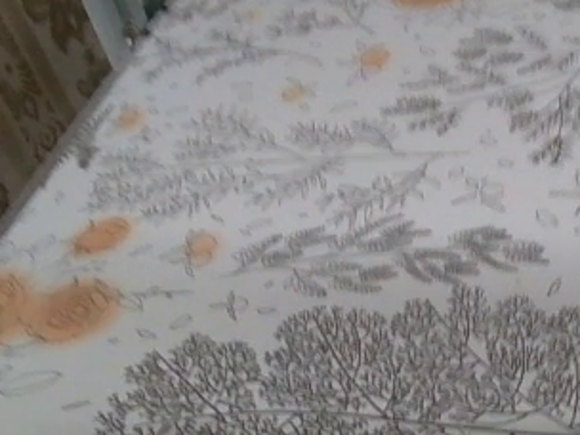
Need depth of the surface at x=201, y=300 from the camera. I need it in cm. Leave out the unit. 25.8
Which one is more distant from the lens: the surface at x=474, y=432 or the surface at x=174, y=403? surface at x=174, y=403
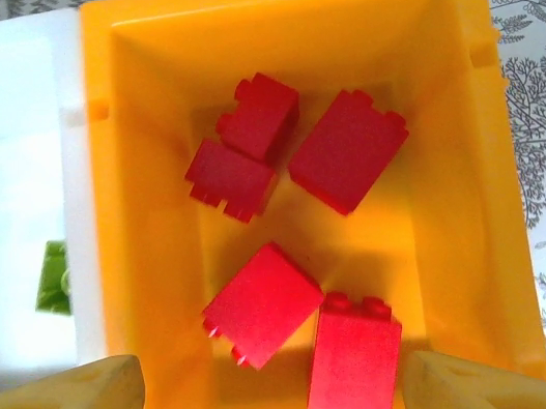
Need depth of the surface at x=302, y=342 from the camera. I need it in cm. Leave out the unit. 18.3
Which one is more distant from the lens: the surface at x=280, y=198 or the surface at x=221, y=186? surface at x=280, y=198
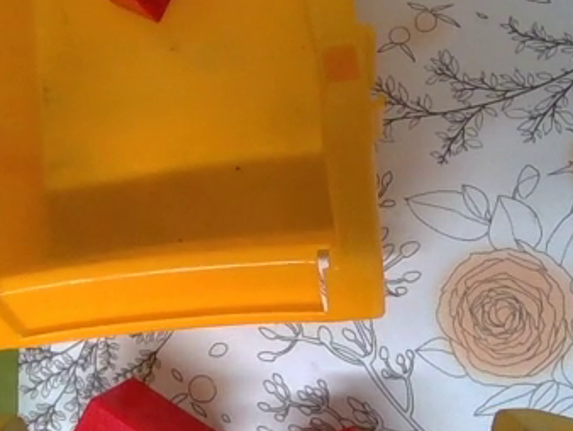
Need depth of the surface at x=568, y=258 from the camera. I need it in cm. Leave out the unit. 20.0
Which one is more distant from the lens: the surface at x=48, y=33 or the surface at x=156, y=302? surface at x=48, y=33
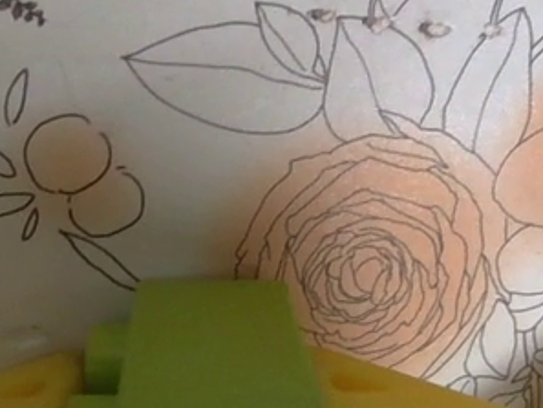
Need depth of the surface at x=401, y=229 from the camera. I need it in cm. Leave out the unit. 10.1
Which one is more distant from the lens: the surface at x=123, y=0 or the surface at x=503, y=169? surface at x=503, y=169
